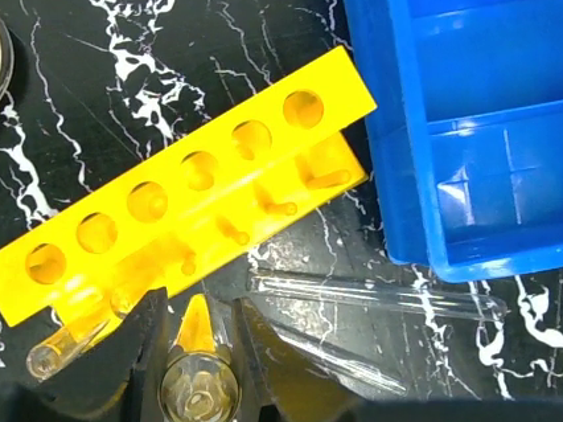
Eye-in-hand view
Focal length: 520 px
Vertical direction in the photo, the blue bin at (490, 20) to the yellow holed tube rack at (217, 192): down.
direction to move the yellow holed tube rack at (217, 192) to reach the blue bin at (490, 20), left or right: right
